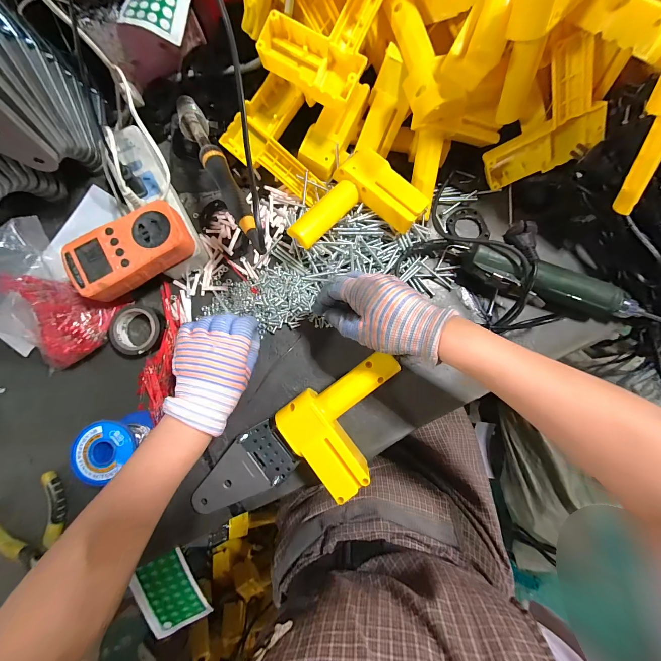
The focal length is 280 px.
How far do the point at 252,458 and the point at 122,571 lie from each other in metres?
0.131

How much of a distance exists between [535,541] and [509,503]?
11.8cm

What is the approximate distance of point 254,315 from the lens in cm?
35.4

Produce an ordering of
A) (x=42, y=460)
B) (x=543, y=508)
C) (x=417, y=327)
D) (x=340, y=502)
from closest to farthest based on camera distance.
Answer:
(x=417, y=327) < (x=340, y=502) < (x=42, y=460) < (x=543, y=508)

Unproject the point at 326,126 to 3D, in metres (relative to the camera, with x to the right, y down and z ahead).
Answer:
(-0.005, -0.256, 0.351)

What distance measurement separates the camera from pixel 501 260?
12.93 inches

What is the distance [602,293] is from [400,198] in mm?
262

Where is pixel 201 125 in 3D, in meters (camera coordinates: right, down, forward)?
(-0.147, -0.233, 0.319)

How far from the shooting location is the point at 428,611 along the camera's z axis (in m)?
0.211

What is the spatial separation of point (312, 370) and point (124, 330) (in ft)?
0.798

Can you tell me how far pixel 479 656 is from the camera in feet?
0.602

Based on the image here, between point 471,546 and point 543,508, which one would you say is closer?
point 471,546

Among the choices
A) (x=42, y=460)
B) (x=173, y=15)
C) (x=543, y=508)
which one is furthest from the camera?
(x=543, y=508)

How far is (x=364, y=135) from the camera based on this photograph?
35.0cm

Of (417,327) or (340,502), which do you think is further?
(340,502)

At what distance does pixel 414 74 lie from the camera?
0.962 feet

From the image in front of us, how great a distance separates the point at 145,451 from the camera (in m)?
0.257

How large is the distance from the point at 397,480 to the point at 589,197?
0.453 m

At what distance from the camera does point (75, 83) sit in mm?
352

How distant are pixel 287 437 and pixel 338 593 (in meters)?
0.139

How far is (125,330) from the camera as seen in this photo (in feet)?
1.169

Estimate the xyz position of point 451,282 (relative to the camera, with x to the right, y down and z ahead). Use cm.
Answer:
(15.9, -6.3, 36.9)

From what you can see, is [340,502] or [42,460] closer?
[340,502]
